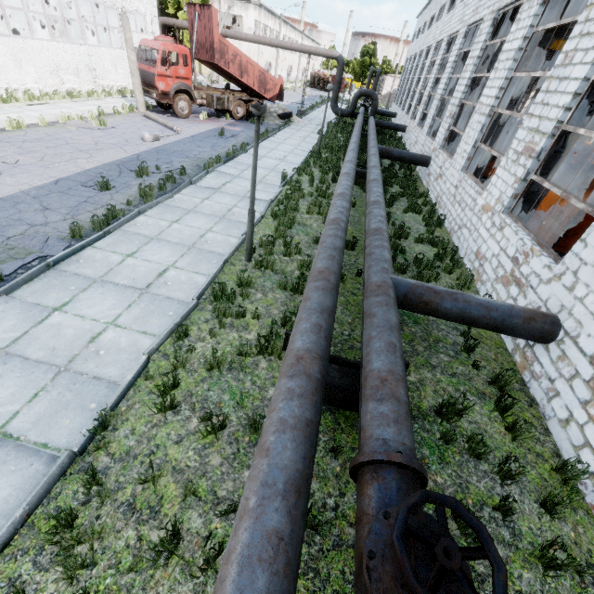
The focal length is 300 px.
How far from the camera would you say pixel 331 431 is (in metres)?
4.28

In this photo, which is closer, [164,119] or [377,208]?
[377,208]

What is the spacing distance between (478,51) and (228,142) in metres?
12.4

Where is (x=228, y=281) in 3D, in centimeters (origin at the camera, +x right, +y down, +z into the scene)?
(-153, -34, 665)

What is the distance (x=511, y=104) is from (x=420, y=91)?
57.1ft

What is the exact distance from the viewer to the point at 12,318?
16.1 ft

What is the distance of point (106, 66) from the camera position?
22.1m

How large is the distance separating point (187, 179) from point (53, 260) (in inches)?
227

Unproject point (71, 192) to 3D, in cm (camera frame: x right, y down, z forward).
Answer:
(-669, -310, 883)

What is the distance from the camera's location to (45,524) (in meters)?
3.02

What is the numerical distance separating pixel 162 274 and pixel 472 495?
6.61 meters

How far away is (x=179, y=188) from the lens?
10.1 m

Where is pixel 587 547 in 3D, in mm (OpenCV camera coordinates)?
(3561, 3061, 3635)

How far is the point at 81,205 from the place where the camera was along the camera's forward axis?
8.30 metres

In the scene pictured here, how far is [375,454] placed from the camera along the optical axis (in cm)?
279

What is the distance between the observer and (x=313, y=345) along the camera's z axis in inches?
148

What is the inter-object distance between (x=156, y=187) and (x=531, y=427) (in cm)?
1149

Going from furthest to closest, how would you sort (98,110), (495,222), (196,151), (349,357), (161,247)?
(98,110) → (196,151) → (495,222) → (161,247) → (349,357)

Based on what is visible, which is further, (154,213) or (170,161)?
(170,161)

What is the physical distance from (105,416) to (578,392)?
6748 millimetres

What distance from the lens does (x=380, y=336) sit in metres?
4.13

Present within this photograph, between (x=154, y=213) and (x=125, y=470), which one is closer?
(x=125, y=470)

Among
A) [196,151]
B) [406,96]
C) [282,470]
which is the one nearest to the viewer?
[282,470]
